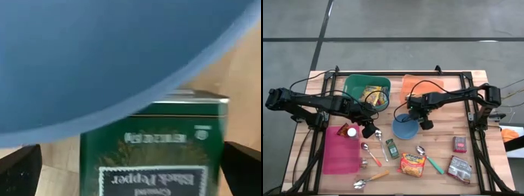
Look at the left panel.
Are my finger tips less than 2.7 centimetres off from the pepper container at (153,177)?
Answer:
Yes.
